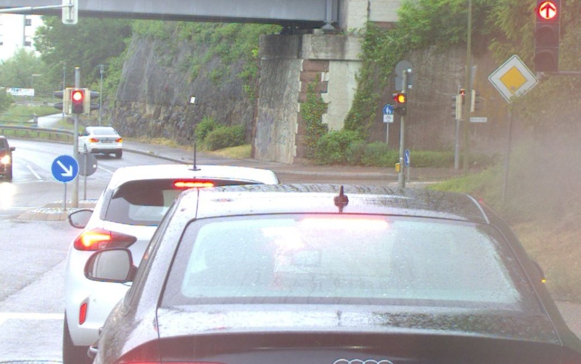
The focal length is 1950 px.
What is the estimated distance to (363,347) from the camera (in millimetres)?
5704

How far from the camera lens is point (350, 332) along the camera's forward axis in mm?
5740

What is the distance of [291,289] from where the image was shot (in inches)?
228

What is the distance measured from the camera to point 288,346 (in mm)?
5696

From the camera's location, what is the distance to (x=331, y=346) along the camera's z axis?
5.70 meters

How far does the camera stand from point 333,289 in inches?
227

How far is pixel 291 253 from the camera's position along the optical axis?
5.77 m
